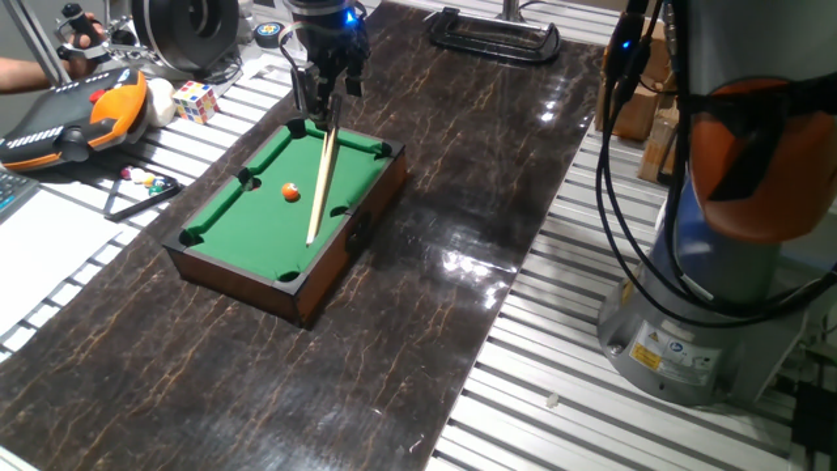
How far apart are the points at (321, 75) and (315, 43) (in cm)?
4.5
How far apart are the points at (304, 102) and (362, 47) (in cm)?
12.7
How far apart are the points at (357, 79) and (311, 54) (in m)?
0.114
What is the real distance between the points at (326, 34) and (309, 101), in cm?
8.3
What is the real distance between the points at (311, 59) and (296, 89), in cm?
4.2
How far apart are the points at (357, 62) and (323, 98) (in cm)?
8.0
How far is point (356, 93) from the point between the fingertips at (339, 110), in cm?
4.3
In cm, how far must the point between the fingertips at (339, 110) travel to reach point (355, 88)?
4.4
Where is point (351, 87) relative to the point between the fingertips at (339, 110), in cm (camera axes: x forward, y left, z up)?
1.9, -1.4, 3.7
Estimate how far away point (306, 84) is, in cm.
72.7
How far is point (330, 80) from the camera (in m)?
0.758
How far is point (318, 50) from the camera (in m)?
0.726
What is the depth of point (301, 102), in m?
0.758
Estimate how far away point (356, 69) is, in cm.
83.0
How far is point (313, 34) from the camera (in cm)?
71.3
